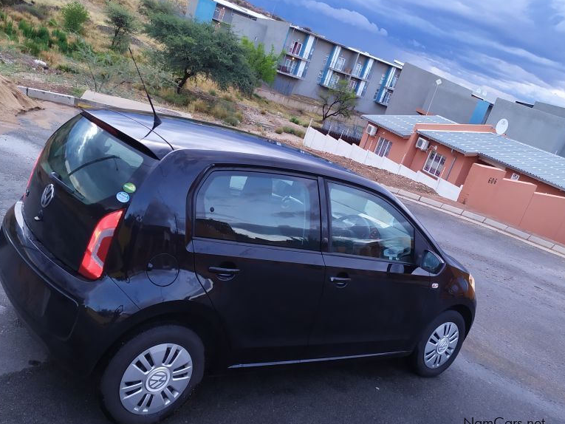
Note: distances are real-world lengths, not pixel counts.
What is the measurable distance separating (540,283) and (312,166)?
353 inches

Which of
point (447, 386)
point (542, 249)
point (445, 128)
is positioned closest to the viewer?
point (447, 386)

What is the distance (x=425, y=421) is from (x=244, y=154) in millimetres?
2607

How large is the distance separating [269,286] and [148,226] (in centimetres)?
93

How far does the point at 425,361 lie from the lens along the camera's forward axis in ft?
15.5

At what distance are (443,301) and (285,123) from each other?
48.5 meters

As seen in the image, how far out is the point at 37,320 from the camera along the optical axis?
301 cm

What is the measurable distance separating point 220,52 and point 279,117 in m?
20.9

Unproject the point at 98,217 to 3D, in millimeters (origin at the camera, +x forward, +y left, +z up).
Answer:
(2923, 1042, -31)

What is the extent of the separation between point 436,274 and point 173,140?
2.52 metres

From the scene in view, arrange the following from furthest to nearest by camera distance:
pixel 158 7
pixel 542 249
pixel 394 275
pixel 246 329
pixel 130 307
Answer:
pixel 158 7 > pixel 542 249 > pixel 394 275 > pixel 246 329 > pixel 130 307

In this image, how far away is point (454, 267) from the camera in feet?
15.4

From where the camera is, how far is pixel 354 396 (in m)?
4.21

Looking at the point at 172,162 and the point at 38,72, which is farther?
the point at 38,72

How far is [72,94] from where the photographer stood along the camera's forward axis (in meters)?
16.1

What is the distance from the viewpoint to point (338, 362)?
4.10 meters

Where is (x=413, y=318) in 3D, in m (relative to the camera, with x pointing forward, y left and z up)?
(4.38, -1.12, -0.90)

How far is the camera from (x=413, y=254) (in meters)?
4.28

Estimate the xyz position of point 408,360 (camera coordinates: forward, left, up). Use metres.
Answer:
(4.79, -1.18, -1.38)

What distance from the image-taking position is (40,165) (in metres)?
3.53

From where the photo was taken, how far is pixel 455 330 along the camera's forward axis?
4.81 m

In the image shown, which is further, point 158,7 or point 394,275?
point 158,7

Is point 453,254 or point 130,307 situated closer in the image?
point 130,307
